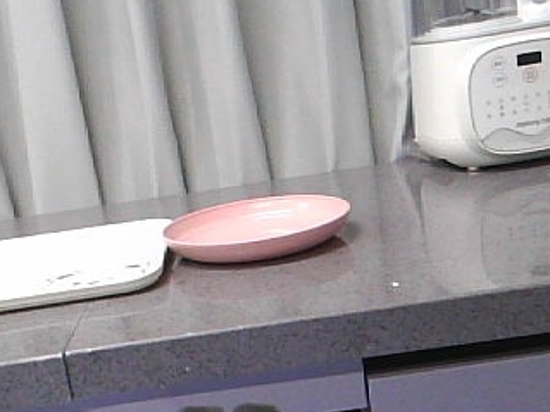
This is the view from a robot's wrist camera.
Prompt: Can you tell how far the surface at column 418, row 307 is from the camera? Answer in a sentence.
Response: The range from the camera to the surface at column 418, row 307 is 650mm.

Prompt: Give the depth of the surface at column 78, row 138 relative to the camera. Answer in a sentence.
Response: The surface at column 78, row 138 lies at roughly 1242mm from the camera.

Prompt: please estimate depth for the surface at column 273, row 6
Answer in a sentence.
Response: From the viewpoint of this photo, the surface at column 273, row 6 is 1246mm away.

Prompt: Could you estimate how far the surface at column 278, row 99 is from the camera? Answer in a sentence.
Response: The depth of the surface at column 278, row 99 is 1274mm.

